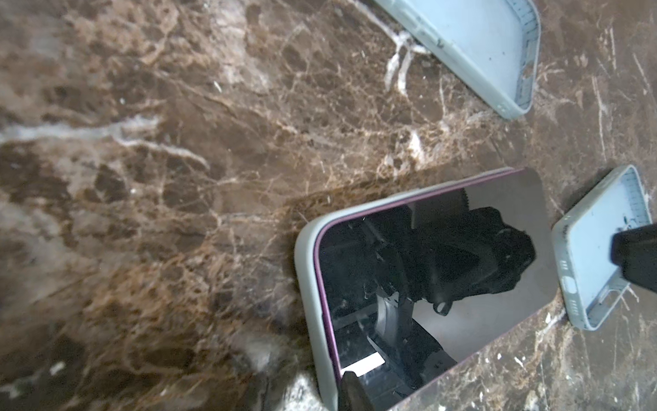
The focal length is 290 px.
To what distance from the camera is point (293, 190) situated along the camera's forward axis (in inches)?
4.31

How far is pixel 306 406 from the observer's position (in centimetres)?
10.2

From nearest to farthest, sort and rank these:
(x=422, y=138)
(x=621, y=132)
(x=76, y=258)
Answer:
1. (x=76, y=258)
2. (x=422, y=138)
3. (x=621, y=132)

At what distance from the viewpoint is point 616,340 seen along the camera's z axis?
25.5 centimetres

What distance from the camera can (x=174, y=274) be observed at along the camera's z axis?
0.277ft

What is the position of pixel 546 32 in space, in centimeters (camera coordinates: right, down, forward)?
(15.8, -11.7, 23.4)

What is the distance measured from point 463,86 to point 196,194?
0.15 metres

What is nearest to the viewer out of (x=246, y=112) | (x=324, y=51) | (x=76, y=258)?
(x=76, y=258)

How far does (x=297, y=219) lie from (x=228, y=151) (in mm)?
34

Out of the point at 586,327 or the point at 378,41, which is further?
the point at 586,327

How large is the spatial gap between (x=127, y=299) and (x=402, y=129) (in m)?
0.13

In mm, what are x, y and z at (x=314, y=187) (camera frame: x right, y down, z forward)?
(-6, -6, 114)

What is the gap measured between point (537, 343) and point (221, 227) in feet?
0.68

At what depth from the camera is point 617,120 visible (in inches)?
11.63

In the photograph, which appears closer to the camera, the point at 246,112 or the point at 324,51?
the point at 246,112

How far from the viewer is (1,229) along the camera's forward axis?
6.5cm

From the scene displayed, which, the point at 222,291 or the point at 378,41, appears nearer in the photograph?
the point at 222,291

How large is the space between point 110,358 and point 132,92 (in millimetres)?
72

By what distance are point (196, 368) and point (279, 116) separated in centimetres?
8.6

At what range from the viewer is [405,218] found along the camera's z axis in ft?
0.39

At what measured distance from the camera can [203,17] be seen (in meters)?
0.10

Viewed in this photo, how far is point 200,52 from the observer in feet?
0.32

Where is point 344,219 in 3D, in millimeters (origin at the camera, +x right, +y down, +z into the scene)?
(5, 5, 104)
